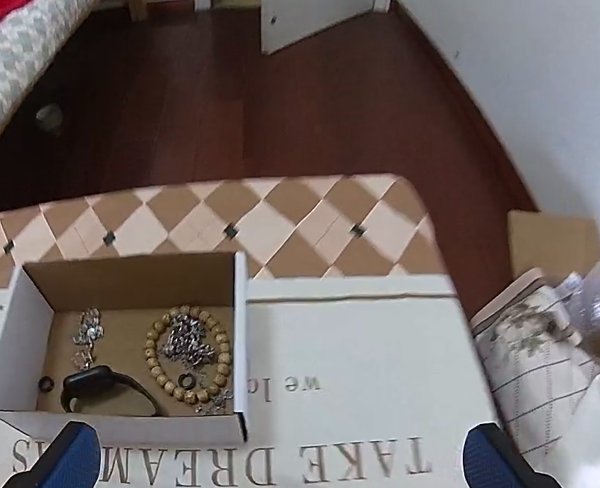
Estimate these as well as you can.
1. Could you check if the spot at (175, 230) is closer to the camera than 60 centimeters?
yes
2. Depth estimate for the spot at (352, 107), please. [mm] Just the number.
1355
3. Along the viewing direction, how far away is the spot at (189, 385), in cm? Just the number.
31.0
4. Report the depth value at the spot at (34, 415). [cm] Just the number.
22.6
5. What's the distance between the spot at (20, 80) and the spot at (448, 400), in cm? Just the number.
90.3
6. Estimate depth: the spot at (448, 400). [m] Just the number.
0.317
